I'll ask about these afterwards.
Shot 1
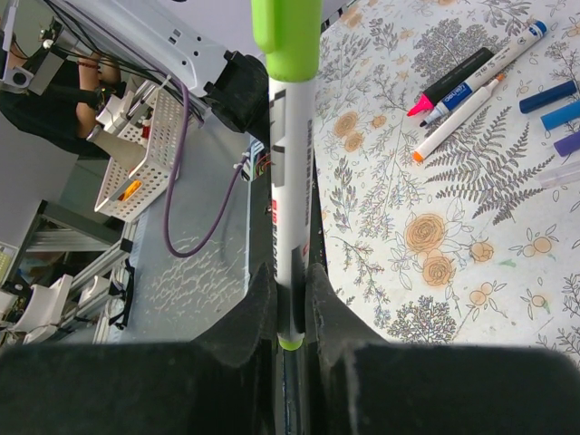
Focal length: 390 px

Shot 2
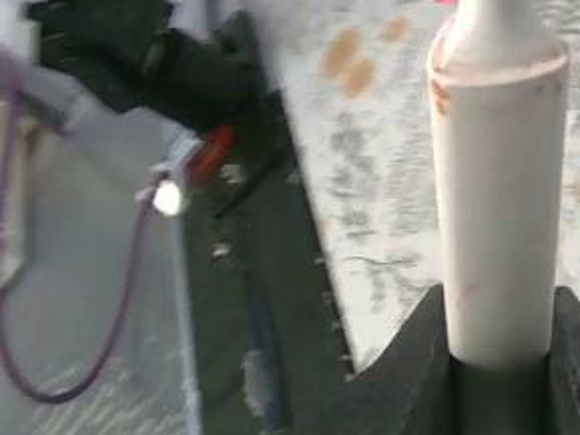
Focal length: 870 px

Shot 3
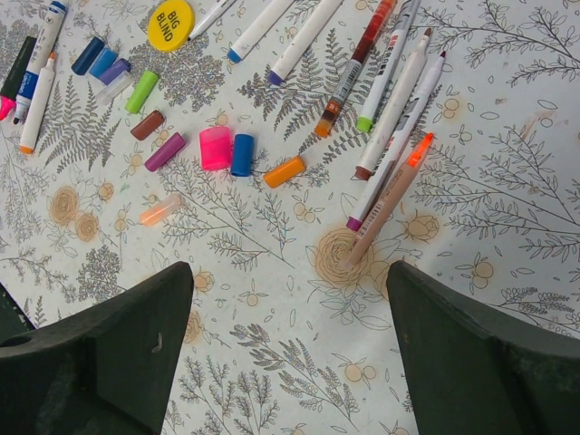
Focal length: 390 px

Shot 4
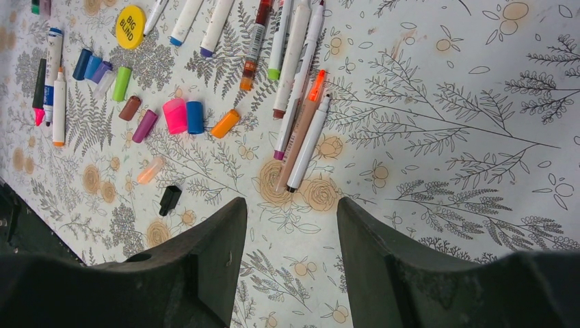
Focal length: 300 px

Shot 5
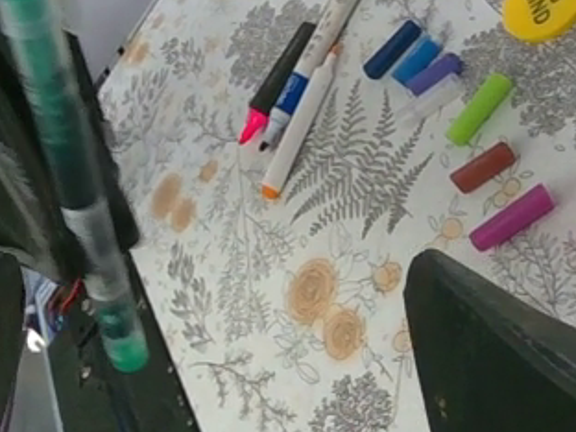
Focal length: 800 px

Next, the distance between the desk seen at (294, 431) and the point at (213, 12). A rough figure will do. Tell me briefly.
My estimate is 41 centimeters.

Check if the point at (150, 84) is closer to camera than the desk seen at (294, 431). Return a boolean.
False

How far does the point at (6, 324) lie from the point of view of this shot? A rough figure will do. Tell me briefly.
That's 13 centimeters.

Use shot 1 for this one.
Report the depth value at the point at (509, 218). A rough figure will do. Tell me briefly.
It's roughly 31 centimeters from the lens.

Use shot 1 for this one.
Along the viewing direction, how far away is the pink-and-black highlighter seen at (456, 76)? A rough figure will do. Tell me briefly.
I'd estimate 40 centimeters.

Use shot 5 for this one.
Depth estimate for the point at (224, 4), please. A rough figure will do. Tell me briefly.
About 70 centimeters.

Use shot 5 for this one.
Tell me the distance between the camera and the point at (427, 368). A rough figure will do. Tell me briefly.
I'd estimate 14 centimeters.

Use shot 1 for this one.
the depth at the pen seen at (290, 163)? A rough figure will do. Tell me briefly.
The camera is 9 centimeters from the pen seen at (290, 163).

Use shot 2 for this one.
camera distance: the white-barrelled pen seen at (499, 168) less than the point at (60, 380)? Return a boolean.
True

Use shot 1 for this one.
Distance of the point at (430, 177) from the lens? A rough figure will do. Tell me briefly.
The point at (430, 177) sits about 39 centimeters away.

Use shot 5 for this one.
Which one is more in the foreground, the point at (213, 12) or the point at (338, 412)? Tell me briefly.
Closer: the point at (338, 412)

